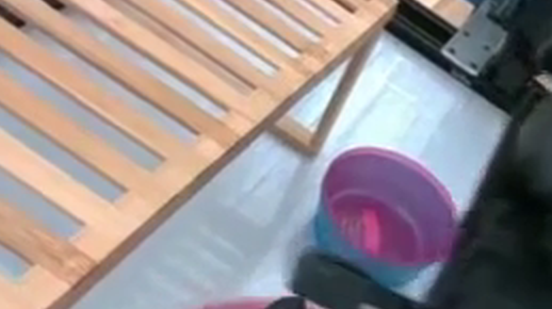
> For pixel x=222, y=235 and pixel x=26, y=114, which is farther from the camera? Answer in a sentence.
Pixel x=222, y=235 is the more distant one.
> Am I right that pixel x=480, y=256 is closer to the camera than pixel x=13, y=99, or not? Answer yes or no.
Yes
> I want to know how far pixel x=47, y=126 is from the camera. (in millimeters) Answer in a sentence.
Its depth is about 338 millimeters.
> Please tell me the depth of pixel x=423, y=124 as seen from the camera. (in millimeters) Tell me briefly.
Roughly 739 millimeters.
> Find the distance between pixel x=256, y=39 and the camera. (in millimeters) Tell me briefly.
Roughly 437 millimeters.
